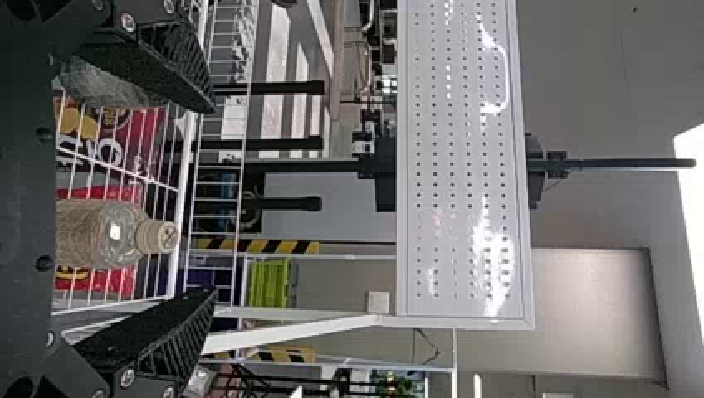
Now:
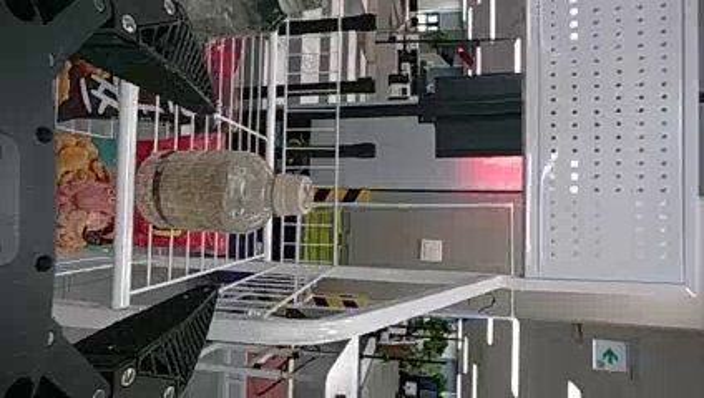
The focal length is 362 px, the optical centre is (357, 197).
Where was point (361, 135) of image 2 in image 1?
[308, 188]
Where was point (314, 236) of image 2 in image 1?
[260, 286]
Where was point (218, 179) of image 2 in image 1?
[88, 222]
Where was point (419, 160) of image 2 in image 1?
[362, 213]
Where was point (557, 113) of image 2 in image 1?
[421, 175]
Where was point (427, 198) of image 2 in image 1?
[375, 250]
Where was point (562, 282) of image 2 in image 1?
[425, 319]
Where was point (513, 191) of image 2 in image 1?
hidden
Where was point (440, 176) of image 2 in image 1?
[383, 229]
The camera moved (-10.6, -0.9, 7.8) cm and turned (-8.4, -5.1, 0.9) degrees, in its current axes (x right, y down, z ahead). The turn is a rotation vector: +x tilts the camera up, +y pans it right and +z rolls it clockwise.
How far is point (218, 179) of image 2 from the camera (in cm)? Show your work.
In image 1: (88, 222)
Lens distortion: small
Corrected for the turn = (88, 222) rotated by (8.4, 5.1, -0.9) degrees = (135, 173)
Parallax in x = 135 - 218 = -83 px
Pixels from centre = 135 - 357 = -222 px
Depth = (focal length * move right - pixels from centre * move ahead) / parallax = (362 * (-10.6) - (-222) * 7.8) / (-83) = (-3837.2 - (-1731.6)) / (-83) = -2105.6 / (-83) = 25.4 cm
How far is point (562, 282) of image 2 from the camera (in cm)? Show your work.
In image 1: (425, 319)
Lens distortion: small
Corrected for the turn = (425, 319) rotated by (8.4, 5.1, -0.9) degrees = (457, 263)
Parallax in x = 457 - 562 = -105 px
Pixels from centre = 457 - 357 = 100 px
Depth = (focal length * move right - pixels from centre * move ahead) / parallax = (362 * (-10.6) - 100 * 7.8) / (-105) = (-3837.2 - 780) / (-105) = -4617.2 / (-105) = 44.0 cm
